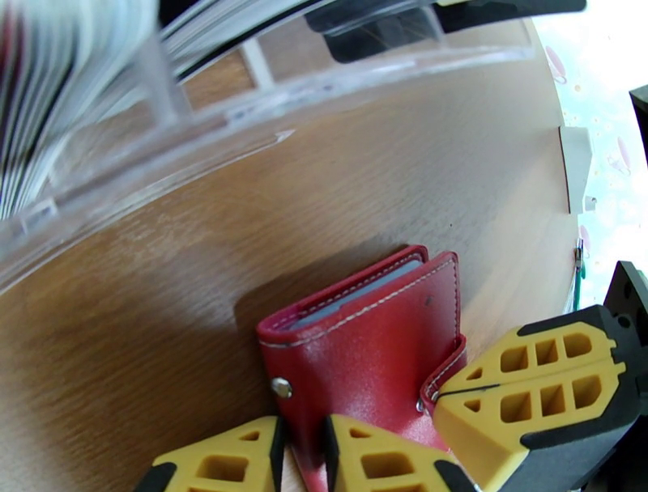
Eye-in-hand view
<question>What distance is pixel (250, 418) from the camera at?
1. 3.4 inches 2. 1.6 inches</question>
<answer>1</answer>
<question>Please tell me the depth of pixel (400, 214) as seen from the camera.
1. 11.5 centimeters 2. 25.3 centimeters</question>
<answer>1</answer>
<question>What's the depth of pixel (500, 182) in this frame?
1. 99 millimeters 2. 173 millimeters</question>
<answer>2</answer>
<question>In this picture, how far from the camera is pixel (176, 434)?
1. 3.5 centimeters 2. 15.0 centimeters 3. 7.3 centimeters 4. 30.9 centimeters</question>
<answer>3</answer>
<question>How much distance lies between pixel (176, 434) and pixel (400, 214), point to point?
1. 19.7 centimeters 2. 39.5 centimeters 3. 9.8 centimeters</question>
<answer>3</answer>
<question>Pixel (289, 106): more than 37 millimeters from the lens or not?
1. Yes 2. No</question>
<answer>1</answer>
